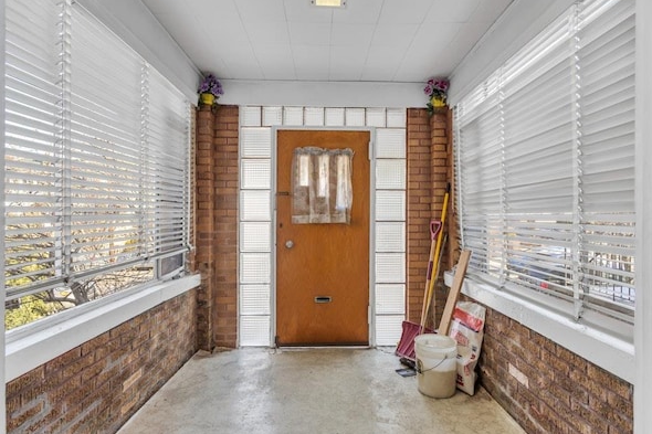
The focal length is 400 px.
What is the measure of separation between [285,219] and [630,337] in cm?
280

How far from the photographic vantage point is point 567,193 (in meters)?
1.98

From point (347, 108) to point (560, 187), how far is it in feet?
7.51

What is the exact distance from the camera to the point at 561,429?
2027 millimetres

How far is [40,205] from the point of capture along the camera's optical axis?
74.4 inches

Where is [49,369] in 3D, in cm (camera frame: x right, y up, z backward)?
(-124, -69, -184)

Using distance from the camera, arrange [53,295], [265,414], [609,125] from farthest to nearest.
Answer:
[265,414], [53,295], [609,125]

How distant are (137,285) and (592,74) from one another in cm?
295

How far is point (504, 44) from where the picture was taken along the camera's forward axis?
2.61 metres

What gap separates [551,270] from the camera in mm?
2126

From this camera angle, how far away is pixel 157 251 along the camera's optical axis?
9.82 feet

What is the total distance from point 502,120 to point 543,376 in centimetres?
159

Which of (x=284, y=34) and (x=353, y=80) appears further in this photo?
(x=353, y=80)

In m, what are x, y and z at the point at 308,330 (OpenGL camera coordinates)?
(-0.16, -1.10, -3.87)

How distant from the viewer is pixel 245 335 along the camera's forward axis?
3910mm

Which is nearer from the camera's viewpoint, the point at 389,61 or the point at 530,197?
the point at 530,197

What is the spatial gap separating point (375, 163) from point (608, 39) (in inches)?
91.8

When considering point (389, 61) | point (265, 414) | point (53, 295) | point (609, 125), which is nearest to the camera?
point (609, 125)

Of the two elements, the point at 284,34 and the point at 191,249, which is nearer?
the point at 284,34

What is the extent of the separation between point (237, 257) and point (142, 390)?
56.7 inches

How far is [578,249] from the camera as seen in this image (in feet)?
6.17

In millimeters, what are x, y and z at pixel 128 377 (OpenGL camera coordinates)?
(-1223, -995, -2528)

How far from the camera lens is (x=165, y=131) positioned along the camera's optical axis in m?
3.11
